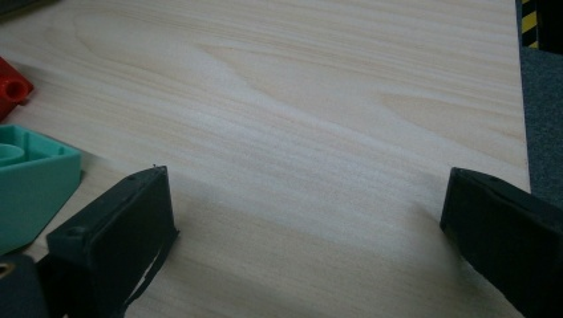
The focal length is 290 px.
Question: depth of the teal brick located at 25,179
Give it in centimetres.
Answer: 8.5 centimetres.

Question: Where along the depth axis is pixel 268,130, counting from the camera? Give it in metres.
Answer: 0.115 metres.

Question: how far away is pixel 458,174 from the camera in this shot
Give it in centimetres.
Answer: 7.9 centimetres.

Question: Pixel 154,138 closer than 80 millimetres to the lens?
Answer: No.

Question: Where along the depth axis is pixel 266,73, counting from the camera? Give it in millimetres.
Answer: 129 millimetres.

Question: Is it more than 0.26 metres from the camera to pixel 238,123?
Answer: No.

